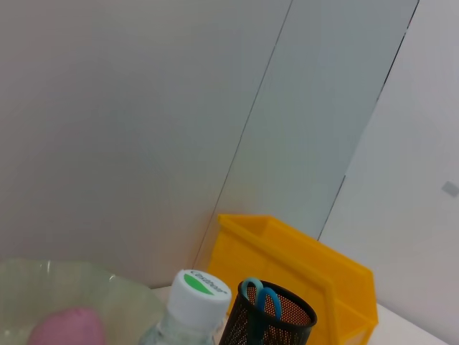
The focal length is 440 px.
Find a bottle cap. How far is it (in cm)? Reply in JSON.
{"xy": [199, 297], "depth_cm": 21.7}
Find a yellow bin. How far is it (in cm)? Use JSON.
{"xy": [255, 246], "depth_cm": 57.0}
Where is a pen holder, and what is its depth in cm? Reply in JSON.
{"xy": [251, 326], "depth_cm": 40.5}
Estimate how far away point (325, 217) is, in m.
0.963
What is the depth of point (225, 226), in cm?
59.6
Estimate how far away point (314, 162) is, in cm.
82.2
